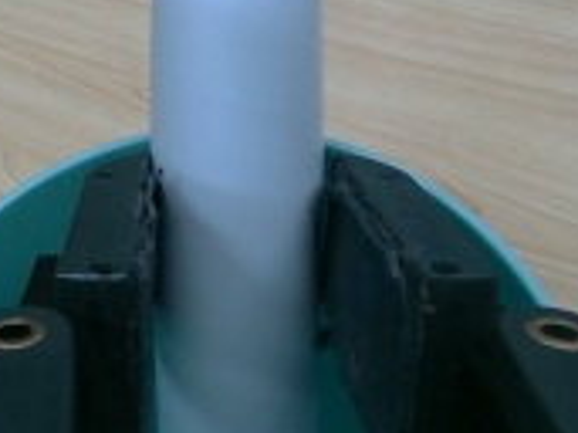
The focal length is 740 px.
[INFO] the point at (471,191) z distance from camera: 24.8cm
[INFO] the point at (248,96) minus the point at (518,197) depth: -16.1cm
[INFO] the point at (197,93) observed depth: 8.7cm
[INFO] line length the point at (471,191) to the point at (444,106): 4.2cm
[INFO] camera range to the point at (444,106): 27.5cm
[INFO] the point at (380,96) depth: 27.7cm
